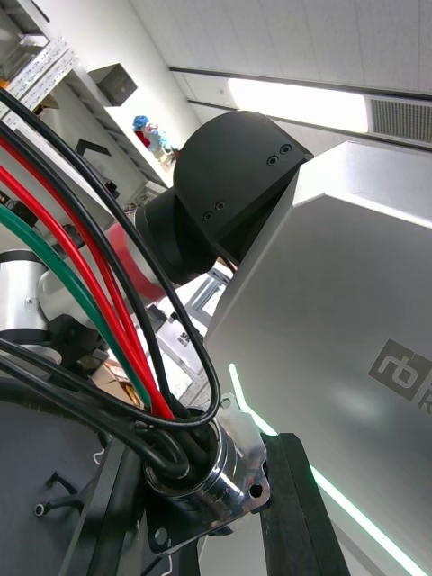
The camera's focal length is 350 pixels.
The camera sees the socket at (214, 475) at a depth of 8.5 cm.
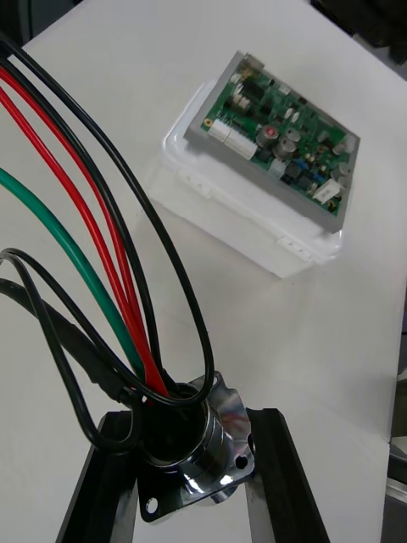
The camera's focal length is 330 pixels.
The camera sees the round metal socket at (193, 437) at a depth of 9.3 cm.
